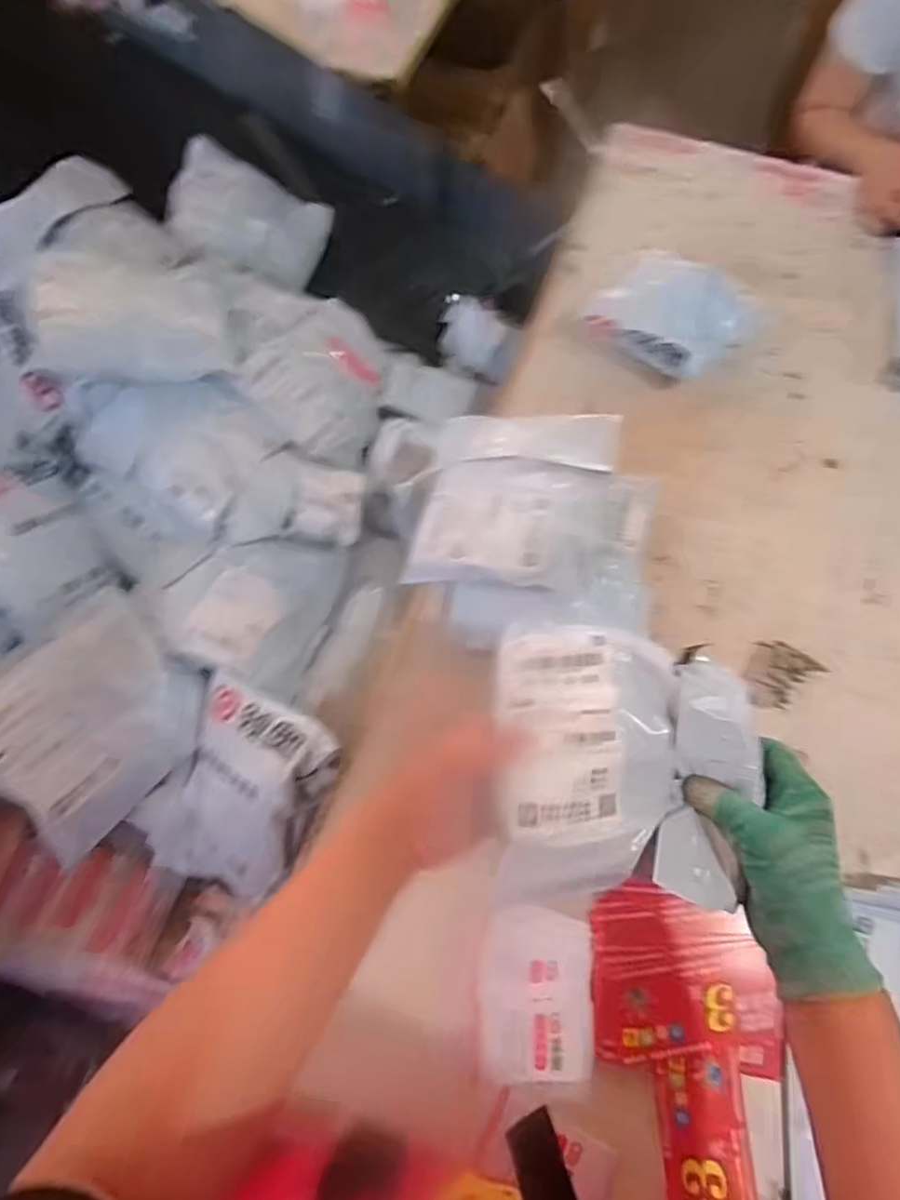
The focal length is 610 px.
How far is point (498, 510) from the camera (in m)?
0.55
